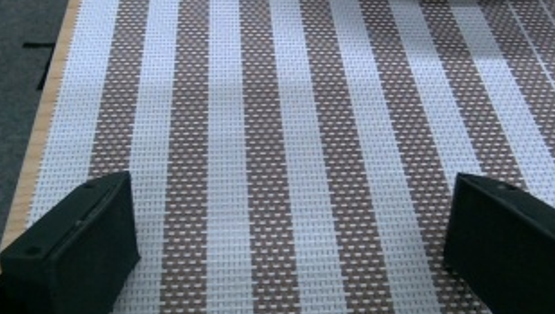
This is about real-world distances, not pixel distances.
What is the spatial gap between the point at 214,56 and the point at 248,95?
0.021m

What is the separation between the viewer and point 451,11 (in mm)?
150

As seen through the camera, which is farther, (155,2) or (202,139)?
(155,2)

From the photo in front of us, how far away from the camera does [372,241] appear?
0.103 metres

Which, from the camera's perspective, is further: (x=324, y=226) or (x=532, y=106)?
(x=532, y=106)

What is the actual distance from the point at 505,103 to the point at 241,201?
9.1 centimetres

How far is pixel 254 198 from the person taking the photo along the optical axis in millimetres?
107

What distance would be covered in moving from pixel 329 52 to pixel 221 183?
0.061 m

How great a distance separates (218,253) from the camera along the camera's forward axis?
0.098 metres

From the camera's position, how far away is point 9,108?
90.7 centimetres

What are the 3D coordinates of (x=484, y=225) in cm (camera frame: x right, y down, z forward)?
(4.1, 1.4, 7.8)

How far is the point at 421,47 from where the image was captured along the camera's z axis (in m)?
0.140

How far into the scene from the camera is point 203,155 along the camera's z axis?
4.45 inches

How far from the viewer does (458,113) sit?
126 millimetres

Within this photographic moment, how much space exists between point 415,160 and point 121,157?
0.086 meters

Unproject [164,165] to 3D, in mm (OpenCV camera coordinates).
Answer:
(-33, 3, 111)

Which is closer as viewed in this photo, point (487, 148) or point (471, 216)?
point (471, 216)

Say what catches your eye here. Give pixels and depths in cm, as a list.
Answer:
- mat (281, 226): 10.3 cm
